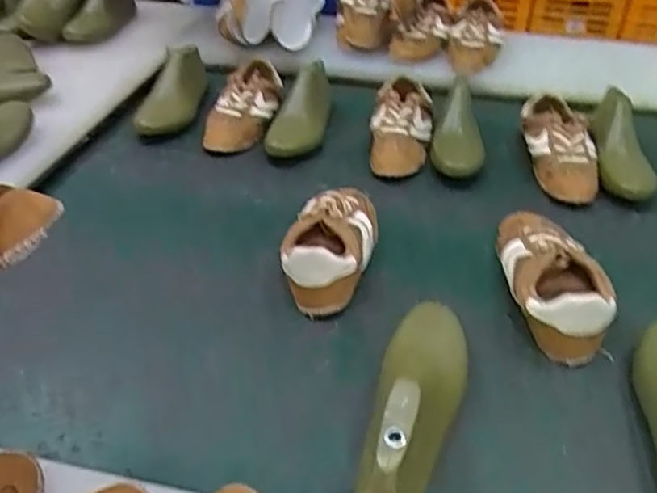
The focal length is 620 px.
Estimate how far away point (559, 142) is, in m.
0.909
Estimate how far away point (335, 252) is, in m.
0.716
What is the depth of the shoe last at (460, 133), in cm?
94.8
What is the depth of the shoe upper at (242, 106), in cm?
100.3
